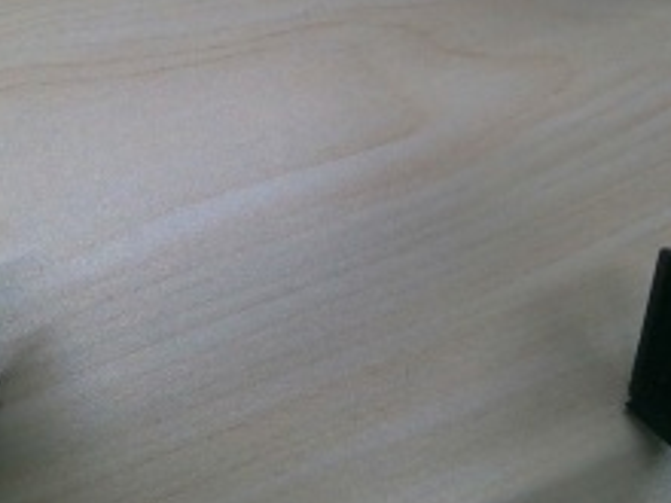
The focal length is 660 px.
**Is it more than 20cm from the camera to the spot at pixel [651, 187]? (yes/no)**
No

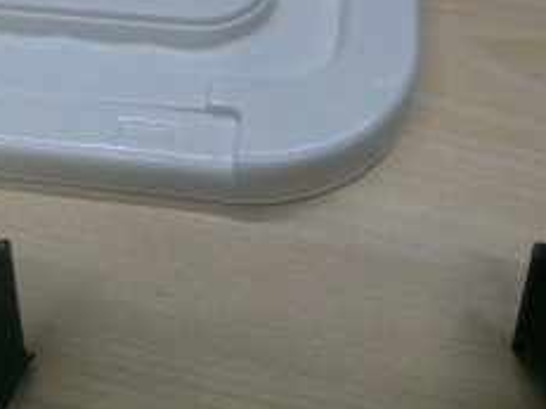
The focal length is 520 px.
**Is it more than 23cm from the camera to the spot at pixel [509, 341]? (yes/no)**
No

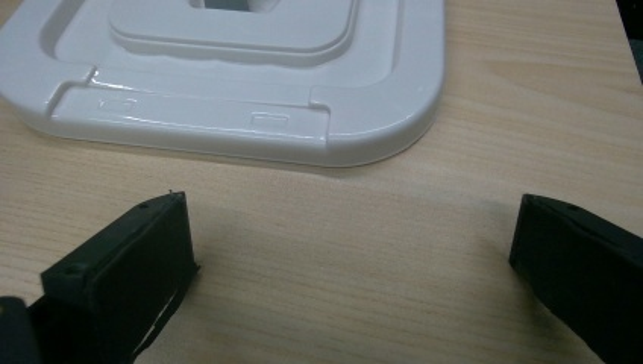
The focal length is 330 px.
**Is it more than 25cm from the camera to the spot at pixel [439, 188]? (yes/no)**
No

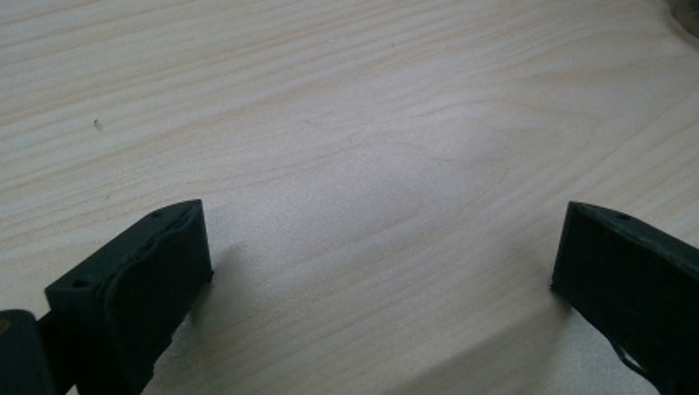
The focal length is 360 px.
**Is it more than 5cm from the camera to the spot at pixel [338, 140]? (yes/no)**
Yes

